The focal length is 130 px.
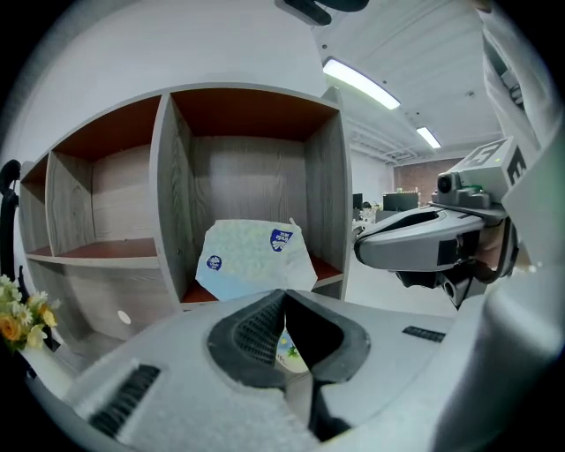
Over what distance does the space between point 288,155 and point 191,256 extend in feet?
0.914

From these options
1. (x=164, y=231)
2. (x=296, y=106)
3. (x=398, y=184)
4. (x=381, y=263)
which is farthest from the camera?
(x=398, y=184)

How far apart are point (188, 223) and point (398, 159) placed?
5601mm

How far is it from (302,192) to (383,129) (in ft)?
11.565

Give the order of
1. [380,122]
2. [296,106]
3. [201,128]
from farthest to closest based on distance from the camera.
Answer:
1. [380,122]
2. [201,128]
3. [296,106]

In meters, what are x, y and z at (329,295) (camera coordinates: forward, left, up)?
(0.237, -0.090, -0.137)

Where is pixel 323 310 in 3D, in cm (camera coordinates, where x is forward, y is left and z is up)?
(7.5, -2.5, -5.4)

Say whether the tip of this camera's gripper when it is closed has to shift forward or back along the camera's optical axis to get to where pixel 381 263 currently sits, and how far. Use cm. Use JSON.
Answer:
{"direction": "back", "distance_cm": 2.0}

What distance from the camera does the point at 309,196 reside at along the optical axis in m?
0.289

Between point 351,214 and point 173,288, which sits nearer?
point 173,288

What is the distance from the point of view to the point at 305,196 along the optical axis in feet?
0.994

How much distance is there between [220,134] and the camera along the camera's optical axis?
0.733ft

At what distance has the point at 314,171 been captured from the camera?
0.259 m

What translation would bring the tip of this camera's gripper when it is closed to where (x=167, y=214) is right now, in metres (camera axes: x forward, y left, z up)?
(0.020, 0.148, 0.066)

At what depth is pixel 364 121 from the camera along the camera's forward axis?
2030mm

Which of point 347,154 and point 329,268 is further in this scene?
point 329,268

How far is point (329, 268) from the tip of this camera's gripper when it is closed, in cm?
13.5

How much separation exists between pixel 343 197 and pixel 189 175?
265mm

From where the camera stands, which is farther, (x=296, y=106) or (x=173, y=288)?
(x=296, y=106)

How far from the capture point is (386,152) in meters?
3.206

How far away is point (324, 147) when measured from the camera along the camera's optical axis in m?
0.218

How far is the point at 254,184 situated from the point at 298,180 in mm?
100

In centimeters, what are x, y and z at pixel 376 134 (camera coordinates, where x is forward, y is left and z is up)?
(235.7, -213.5, 210.3)

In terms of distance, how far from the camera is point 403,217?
0.338 feet

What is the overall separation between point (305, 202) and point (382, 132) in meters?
3.661

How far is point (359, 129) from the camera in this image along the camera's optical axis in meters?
2.250

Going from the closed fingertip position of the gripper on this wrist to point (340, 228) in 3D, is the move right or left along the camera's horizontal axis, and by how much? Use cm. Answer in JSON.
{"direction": "right", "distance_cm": 8.3}
